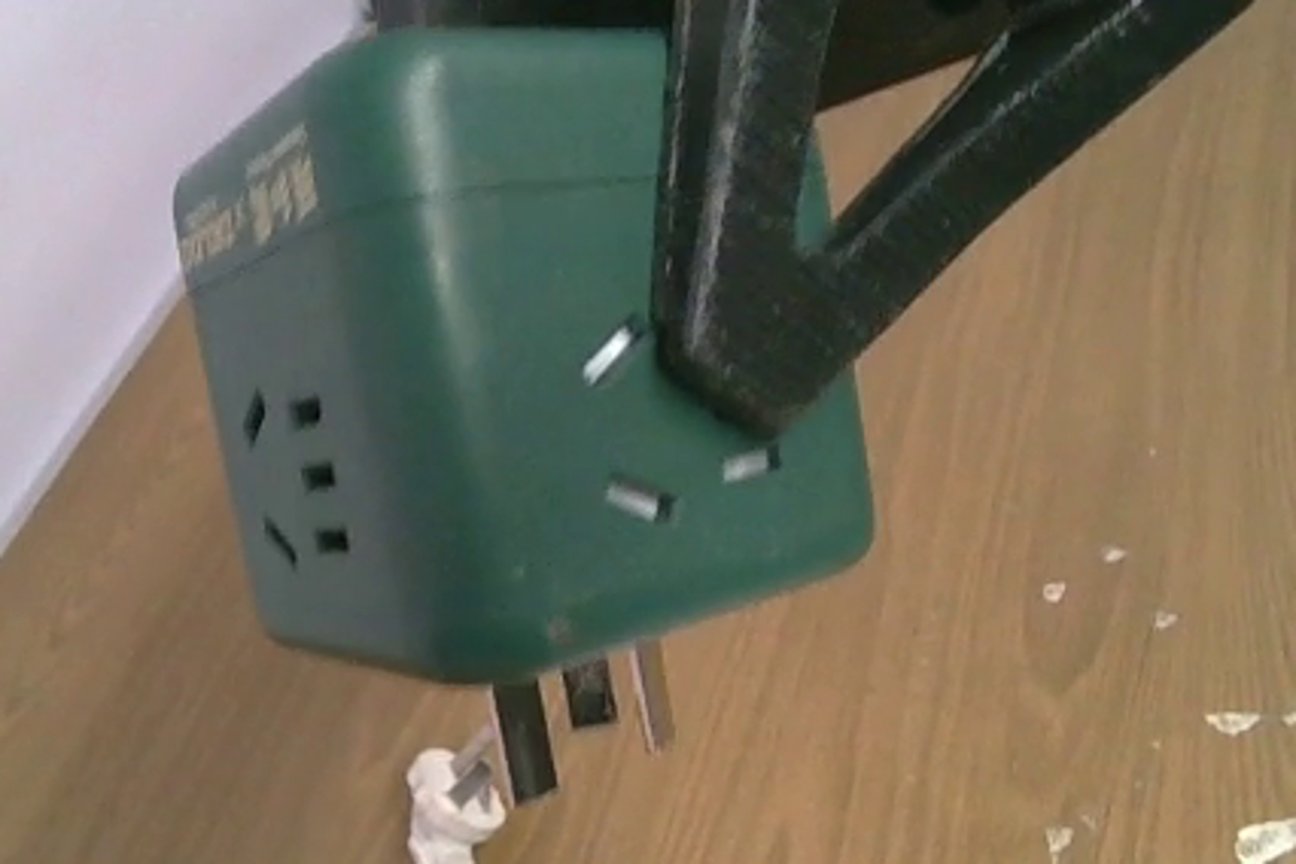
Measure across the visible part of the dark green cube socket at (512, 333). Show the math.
Physical size ≈ 5.5 cm
Opposite edges: (433, 31), (596, 652)
Apparent size = sqrt((596 - 433)^2 + (652 - 31)^2) = 642 px
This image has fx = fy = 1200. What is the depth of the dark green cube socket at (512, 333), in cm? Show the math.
Depth = focal length * physical size / apparent size = 1200 * 5.5 / 642 = 10.3 cm
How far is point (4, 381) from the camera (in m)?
0.545
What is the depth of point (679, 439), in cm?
11.1
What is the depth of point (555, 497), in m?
0.104
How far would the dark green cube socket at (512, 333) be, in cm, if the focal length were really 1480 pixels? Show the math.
Depth = focal length * physical size / apparent size = 1480 * 5.5 / 642 = 12.7 cm
